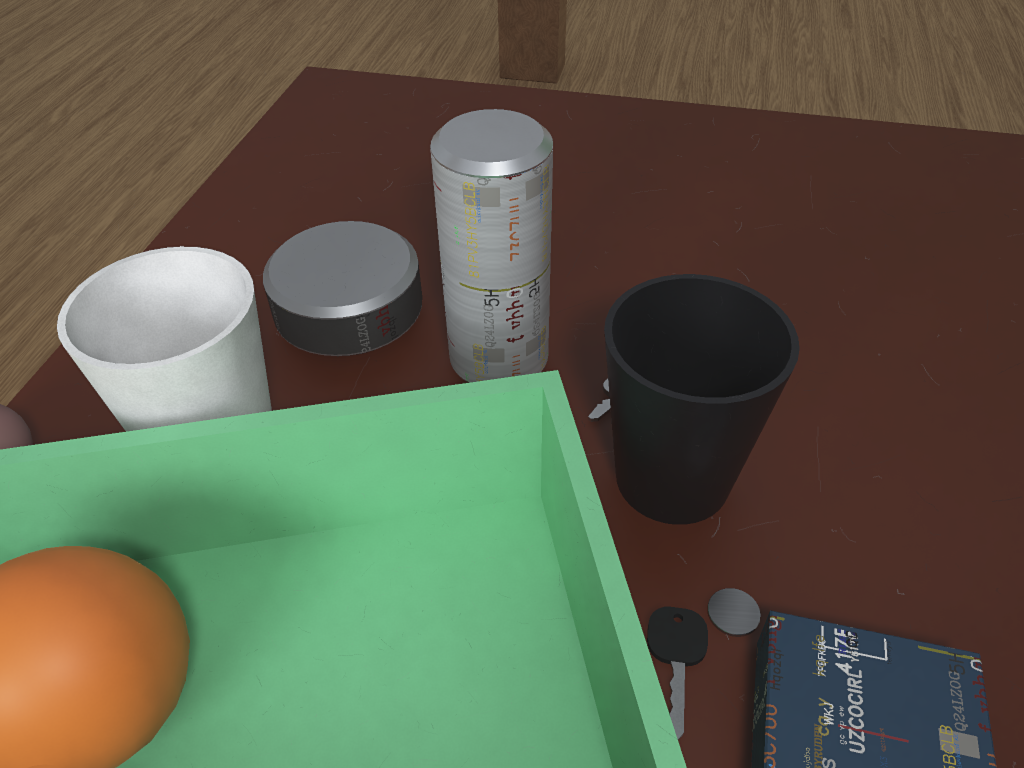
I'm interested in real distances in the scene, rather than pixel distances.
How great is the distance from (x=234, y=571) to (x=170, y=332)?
0.112 m

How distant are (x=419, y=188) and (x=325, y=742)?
0.376 m

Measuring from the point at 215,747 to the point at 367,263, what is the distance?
0.828 ft

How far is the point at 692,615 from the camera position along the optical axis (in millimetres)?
347

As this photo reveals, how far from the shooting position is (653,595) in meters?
0.357

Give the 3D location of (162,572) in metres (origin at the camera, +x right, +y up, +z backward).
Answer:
(-0.151, -0.081, -0.365)

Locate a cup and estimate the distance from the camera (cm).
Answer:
(163,325), 38.1 cm

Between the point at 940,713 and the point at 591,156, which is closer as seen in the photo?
the point at 940,713

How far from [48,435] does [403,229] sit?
238mm

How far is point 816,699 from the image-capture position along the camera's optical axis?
0.297 m

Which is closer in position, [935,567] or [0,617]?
[0,617]

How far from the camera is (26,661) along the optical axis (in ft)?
0.840

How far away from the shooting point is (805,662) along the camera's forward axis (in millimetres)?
306

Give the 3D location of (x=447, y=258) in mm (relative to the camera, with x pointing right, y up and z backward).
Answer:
(-30, 58, -392)

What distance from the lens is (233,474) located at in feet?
1.123

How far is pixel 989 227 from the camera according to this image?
0.538 m

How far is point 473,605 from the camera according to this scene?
0.352 meters

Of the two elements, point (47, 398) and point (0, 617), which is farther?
point (47, 398)
